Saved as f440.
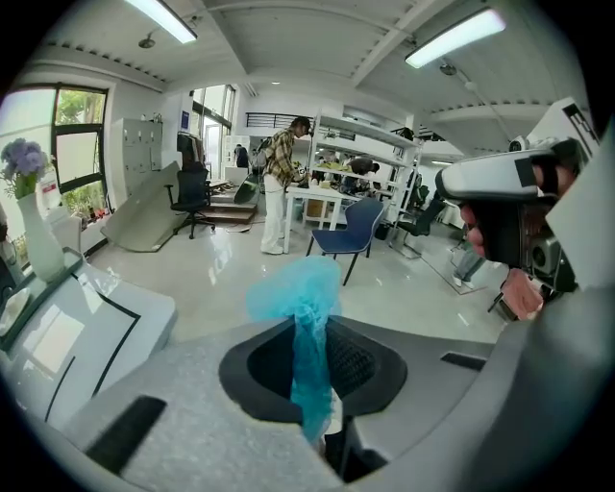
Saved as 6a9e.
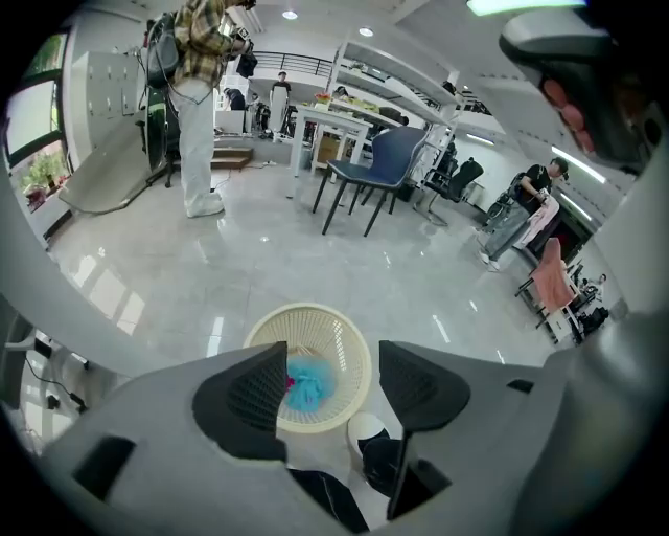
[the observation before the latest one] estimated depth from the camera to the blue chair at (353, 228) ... 1.34m
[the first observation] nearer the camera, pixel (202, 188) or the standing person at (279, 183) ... The standing person at (279, 183)
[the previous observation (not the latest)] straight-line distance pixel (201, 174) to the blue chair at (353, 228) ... 2.50m
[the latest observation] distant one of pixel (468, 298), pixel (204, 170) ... Pixel (468, 298)
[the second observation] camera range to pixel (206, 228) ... 0.82m
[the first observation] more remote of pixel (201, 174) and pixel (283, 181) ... Pixel (201, 174)
